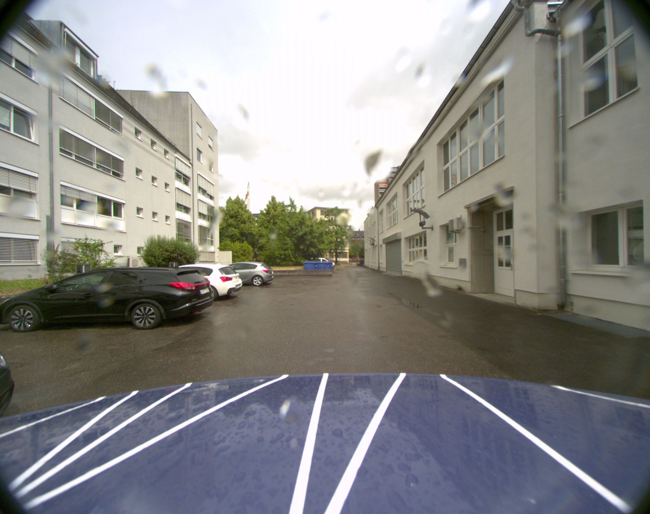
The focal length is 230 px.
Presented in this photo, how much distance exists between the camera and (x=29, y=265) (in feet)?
36.1

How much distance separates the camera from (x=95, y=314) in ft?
17.1

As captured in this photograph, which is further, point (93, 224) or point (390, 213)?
point (390, 213)

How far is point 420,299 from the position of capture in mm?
9423

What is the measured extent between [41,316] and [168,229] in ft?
61.2

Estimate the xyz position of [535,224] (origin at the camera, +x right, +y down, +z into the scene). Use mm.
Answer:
(5532, -935, 6039)

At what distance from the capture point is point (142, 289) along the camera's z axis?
5.35 meters

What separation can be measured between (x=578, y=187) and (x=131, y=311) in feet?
35.9

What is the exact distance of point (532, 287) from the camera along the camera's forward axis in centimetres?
613

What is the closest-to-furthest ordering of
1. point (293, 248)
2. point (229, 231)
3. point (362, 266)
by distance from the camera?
point (293, 248) → point (229, 231) → point (362, 266)

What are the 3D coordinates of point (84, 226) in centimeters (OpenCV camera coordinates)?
(-1449, -200, 1366)

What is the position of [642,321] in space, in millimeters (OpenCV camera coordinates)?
(6103, 1193, 4409)

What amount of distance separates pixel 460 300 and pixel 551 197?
173 inches

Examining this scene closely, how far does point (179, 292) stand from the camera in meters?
5.49

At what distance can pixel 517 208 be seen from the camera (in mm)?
6623

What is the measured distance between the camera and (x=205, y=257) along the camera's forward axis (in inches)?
1108

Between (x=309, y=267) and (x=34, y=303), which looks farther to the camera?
(x=309, y=267)

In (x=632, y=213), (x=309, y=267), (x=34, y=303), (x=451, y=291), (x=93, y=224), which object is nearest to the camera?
(x=632, y=213)

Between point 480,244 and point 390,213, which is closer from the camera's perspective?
point 480,244

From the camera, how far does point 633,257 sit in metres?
5.28

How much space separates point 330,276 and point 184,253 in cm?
1070

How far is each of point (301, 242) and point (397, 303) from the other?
2062cm

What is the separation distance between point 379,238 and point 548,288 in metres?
24.3
